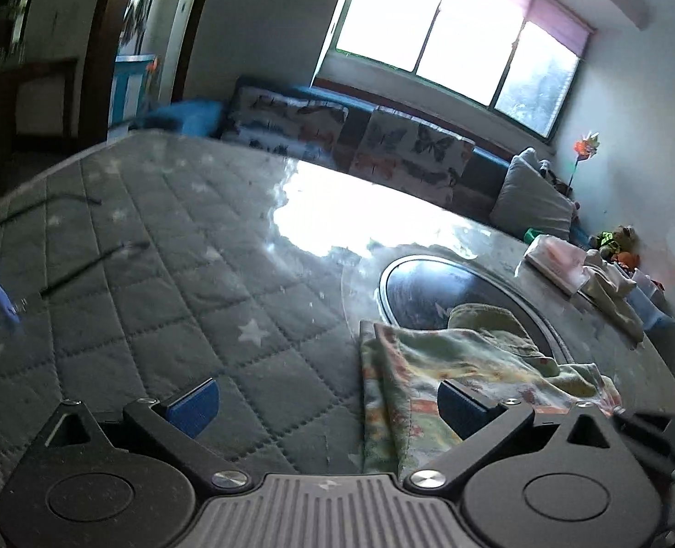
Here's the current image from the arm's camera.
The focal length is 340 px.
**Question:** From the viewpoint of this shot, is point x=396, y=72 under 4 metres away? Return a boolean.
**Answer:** true

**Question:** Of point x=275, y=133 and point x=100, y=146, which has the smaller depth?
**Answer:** point x=100, y=146

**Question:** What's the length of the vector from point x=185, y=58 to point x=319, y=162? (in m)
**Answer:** 1.16 metres

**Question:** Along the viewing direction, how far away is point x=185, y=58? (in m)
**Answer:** 1.66 metres

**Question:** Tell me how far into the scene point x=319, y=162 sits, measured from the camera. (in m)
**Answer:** 1.65 metres

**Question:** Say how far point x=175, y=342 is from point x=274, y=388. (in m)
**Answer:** 0.07 metres

